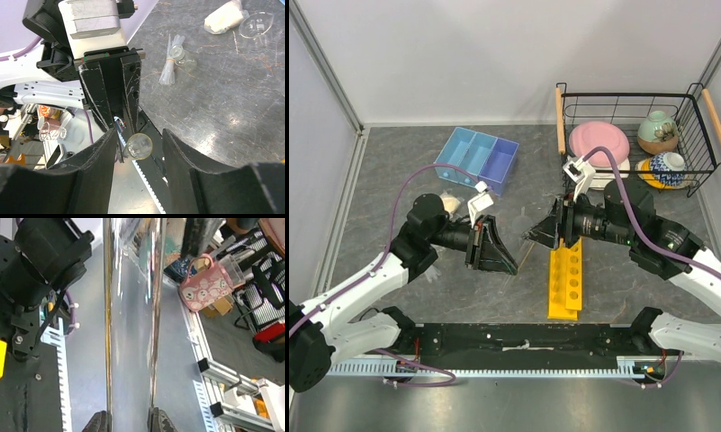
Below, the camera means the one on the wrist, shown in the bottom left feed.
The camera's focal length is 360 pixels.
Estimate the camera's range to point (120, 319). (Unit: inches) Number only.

4.5

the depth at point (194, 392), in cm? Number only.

75.1

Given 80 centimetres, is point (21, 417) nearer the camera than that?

Yes.

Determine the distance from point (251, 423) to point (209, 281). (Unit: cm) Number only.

36.4

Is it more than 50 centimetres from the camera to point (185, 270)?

Yes.

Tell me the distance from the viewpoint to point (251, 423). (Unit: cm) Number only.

84.2

